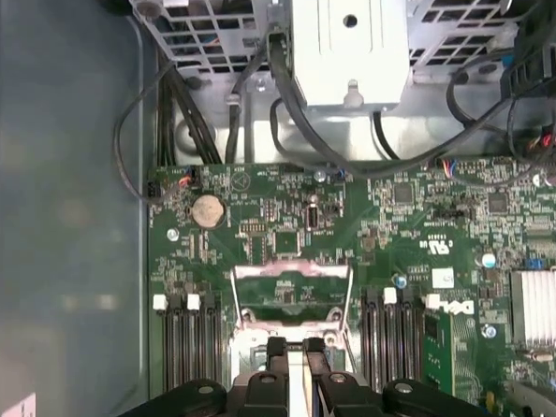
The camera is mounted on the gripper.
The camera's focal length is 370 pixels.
Out of the cpu cover @ (x=292, y=266) and the spot at (x=383, y=57), closest to the camera is the spot at (x=383, y=57).
In the real scene, the cpu cover @ (x=292, y=266) and the motherboard @ (x=396, y=223) are separated by 3 inches, point to point.
Of the motherboard @ (x=396, y=223) and the spot at (x=272, y=16), the more remote from the camera is the motherboard @ (x=396, y=223).
In this image, the depth of the spot at (x=355, y=327) is roughly 9 inches.
The z-distance from the camera to the spot at (x=191, y=393) is 4 inches.
The camera's distance to the spot at (x=21, y=104) comes out to 5 inches.
In camera coordinates, the spot at (x=99, y=89) has a depth of 7 inches.
